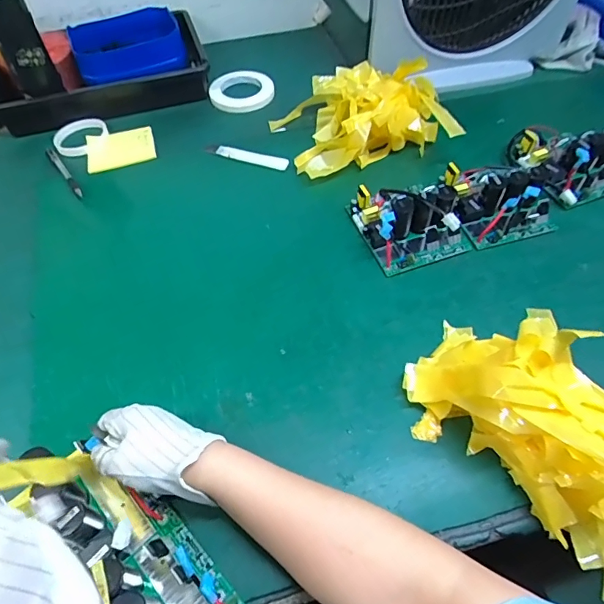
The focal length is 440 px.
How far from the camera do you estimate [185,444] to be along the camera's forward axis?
37.2cm

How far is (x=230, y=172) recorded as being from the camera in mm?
694

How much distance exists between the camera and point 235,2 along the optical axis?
91.7 centimetres

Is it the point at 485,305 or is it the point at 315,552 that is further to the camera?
the point at 485,305

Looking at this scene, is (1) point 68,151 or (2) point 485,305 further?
(1) point 68,151

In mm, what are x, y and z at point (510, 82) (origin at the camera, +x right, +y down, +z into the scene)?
(392, -412, 835)

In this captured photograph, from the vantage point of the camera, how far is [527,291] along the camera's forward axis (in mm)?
557

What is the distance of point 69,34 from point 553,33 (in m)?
0.907

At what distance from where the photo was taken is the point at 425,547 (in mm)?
329

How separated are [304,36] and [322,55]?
10.6cm

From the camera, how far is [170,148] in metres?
0.738

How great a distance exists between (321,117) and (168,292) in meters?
0.417

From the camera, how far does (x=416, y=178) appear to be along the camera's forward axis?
2.251ft

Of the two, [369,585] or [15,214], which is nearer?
[369,585]

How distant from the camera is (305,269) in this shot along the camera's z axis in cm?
56.9

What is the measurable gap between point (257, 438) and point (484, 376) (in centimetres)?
22.5

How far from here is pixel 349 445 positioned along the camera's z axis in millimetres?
444

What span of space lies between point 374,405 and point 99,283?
1.247 ft

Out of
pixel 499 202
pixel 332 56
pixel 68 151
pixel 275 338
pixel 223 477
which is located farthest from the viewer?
pixel 332 56

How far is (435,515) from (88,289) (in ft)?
1.565

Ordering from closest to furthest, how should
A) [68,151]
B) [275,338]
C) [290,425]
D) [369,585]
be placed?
[369,585] → [290,425] → [275,338] → [68,151]

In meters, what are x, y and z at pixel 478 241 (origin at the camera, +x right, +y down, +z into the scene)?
(0.235, -0.080, 0.592)

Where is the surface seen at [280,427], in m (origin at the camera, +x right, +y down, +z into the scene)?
(-0.022, 0.129, 0.456)
